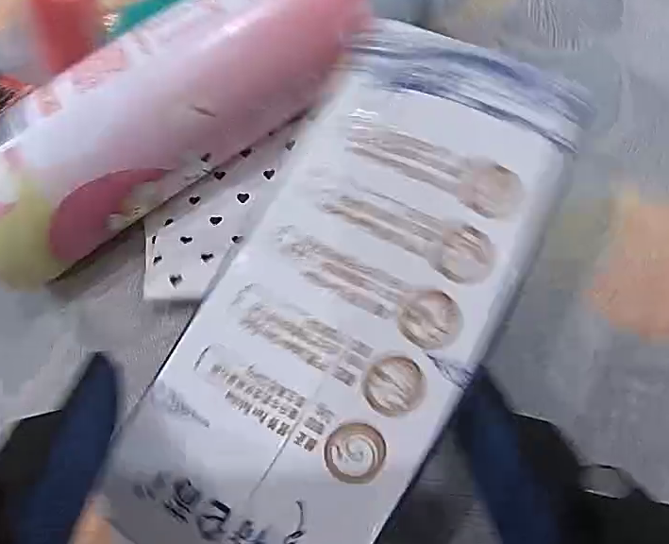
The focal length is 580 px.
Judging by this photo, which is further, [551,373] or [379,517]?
[551,373]

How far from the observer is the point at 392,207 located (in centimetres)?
10.2

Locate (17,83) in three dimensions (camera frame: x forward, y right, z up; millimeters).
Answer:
(194, -123, 72)

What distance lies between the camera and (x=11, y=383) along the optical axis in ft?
0.518

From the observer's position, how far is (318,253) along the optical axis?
103mm

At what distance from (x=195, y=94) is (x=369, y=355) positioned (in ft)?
0.281

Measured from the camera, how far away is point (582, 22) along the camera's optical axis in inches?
7.36

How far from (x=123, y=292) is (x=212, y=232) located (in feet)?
0.108

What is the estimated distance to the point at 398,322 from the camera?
98mm

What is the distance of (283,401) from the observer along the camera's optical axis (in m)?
0.097

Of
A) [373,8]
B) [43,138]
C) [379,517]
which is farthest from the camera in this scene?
[373,8]

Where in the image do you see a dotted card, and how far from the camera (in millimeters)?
(217, 214), 173 millimeters

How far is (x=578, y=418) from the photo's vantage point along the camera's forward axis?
131 mm

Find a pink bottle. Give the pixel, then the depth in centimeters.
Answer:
[179,82], 13.9 centimeters

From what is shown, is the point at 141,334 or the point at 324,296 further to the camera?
the point at 141,334

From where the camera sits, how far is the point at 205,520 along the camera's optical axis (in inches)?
3.71

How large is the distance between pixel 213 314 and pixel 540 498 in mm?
64

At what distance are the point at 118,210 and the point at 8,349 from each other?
6.3cm

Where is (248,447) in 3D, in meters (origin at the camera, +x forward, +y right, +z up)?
(0.096, -0.014, -0.030)
